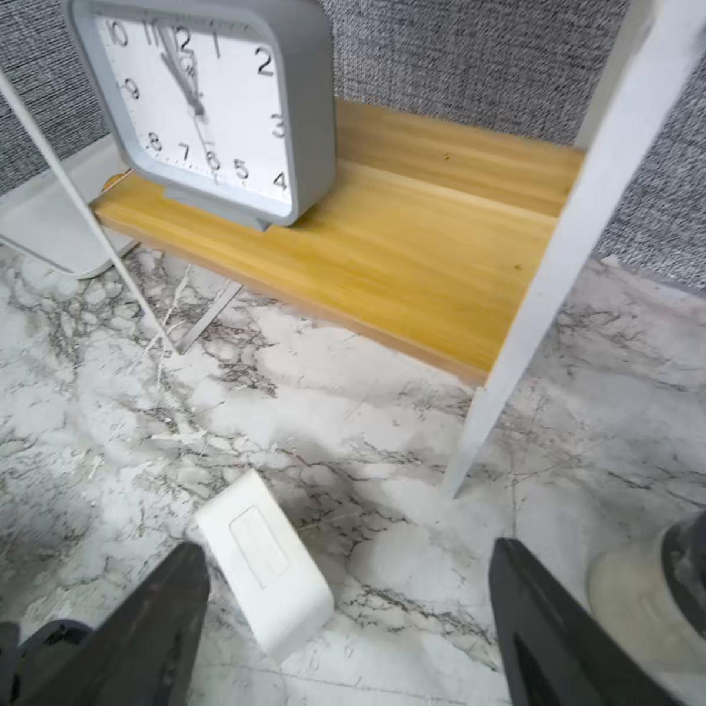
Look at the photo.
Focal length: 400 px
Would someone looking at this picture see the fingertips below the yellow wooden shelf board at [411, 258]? yes
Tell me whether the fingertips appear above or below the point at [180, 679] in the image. above
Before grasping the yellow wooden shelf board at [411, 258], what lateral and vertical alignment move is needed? 1.3 inches right and 1.1 inches up
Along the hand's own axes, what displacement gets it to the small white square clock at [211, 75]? 2.9 inches left, 4.4 inches up and 7.0 inches forward
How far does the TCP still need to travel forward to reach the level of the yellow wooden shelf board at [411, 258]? approx. 6.3 inches
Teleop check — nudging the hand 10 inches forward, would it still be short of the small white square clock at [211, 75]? no
